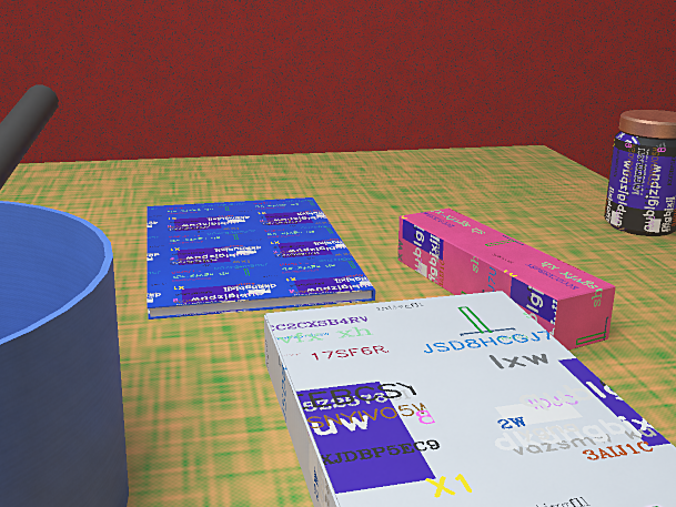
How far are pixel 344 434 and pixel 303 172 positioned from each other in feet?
1.87

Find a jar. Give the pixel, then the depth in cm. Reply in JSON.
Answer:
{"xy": [651, 172], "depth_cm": 67.8}

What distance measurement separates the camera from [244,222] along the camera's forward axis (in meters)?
0.70

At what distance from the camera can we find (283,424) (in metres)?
0.42

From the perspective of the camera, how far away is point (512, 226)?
2.373 feet

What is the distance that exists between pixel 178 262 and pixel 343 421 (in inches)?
11.20

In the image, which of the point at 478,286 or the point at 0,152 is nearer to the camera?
the point at 0,152

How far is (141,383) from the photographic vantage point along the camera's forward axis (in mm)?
456

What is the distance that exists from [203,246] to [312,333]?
22.3cm

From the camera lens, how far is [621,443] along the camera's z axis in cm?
34.7

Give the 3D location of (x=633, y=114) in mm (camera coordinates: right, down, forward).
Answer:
(257, -121, 695)

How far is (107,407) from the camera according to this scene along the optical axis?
315 mm

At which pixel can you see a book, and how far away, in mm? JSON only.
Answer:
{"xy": [246, 259], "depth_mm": 616}

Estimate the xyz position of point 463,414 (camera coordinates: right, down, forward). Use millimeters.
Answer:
(58, 74, 368)

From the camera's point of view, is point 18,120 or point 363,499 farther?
point 18,120

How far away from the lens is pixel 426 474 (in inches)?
12.81

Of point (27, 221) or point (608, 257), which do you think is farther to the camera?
point (608, 257)

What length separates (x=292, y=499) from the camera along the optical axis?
0.36 metres

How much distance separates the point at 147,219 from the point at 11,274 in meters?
0.31

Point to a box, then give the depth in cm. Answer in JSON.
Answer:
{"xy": [510, 271], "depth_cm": 52.0}
